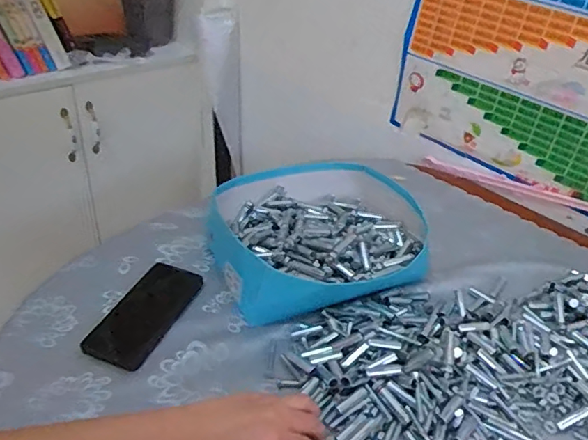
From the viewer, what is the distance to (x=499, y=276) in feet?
2.461

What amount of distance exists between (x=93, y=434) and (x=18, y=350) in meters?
0.232

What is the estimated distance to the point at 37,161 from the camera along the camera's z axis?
129.6cm

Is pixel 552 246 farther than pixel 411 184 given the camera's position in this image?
No

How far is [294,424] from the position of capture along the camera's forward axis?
1.503ft

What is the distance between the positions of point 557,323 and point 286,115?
93.5 cm

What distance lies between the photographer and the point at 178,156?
144.0 centimetres

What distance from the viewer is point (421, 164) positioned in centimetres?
106.8

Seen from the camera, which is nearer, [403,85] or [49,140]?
[403,85]

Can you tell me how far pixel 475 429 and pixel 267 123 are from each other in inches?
42.39

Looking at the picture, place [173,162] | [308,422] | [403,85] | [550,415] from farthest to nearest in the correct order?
[173,162]
[403,85]
[550,415]
[308,422]

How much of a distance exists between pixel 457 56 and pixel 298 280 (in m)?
0.565

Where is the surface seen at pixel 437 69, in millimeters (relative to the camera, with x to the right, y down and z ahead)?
(275, -288, 973)

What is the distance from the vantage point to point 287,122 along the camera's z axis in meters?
1.423

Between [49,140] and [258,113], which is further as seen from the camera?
[258,113]

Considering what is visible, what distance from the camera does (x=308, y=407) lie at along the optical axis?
1.606 feet

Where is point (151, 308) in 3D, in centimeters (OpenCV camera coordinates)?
(-18.2, 11.3, 64.8)

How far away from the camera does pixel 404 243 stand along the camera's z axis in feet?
2.302

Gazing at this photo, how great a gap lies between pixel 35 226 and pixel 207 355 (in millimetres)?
1051

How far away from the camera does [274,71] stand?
137.3cm

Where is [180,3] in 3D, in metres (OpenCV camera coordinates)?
(-0.300, -0.573, 1.343)

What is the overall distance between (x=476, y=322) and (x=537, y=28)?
0.506m

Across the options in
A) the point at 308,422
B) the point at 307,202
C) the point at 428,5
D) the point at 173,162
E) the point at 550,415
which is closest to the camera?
the point at 308,422
